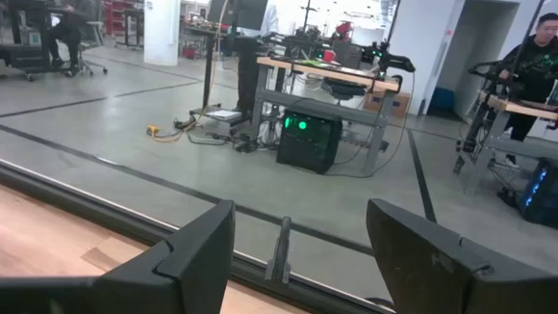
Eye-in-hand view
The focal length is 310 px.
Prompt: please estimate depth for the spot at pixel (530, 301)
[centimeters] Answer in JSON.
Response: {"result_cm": 4.7}

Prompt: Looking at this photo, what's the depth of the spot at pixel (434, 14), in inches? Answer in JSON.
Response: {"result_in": 223.8}

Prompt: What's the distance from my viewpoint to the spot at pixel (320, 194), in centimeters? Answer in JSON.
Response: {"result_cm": 243.5}

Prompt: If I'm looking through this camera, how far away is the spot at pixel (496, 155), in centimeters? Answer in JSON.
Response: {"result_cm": 317.2}

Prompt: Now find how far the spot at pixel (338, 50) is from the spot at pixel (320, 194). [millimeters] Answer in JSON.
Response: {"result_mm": 1553}

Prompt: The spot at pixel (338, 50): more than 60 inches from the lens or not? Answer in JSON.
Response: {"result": true}

